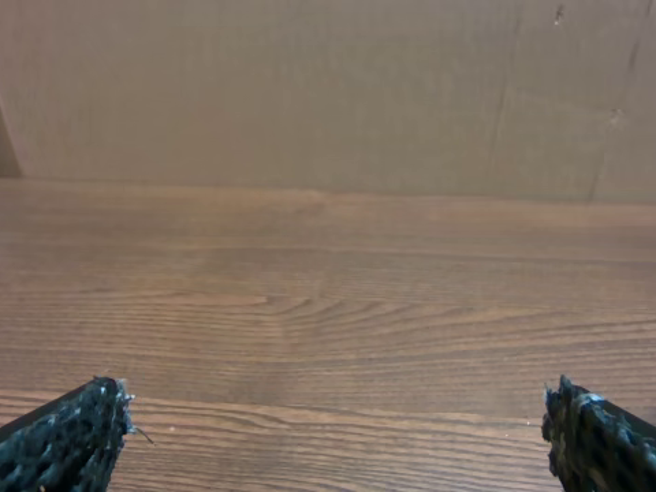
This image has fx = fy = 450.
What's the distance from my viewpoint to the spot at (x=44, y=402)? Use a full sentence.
Along the camera's viewing axis, the spot at (x=44, y=402) is 31.0 cm out.
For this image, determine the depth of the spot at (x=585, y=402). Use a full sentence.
The scene depth at the spot at (x=585, y=402) is 8.5 cm.
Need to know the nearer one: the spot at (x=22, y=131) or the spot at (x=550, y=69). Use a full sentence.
Of the spot at (x=22, y=131) and the spot at (x=550, y=69), nearest the camera position is the spot at (x=550, y=69).
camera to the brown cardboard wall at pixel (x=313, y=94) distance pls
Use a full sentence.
The distance from the camera to the brown cardboard wall at pixel (x=313, y=94) is 56.9 cm.
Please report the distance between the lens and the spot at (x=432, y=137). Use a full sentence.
From the viewpoint of this photo, the spot at (x=432, y=137) is 58.3 cm away.
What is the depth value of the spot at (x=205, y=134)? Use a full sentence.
The spot at (x=205, y=134) is at a depth of 60.8 cm.
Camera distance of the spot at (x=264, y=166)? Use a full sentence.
The spot at (x=264, y=166) is at a depth of 62.3 cm.
